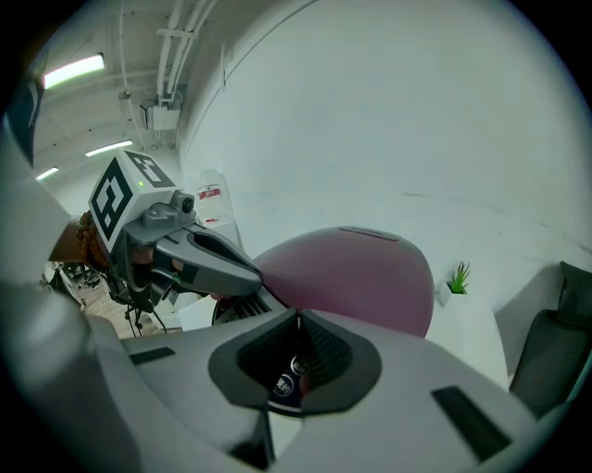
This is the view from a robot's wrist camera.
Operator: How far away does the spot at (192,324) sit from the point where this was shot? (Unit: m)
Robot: 0.310
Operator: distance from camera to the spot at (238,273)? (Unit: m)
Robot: 0.121
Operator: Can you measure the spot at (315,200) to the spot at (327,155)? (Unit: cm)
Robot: 18.5
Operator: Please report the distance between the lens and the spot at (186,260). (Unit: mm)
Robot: 94
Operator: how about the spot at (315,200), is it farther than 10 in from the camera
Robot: yes
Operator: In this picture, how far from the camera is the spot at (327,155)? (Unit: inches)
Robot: 18.6
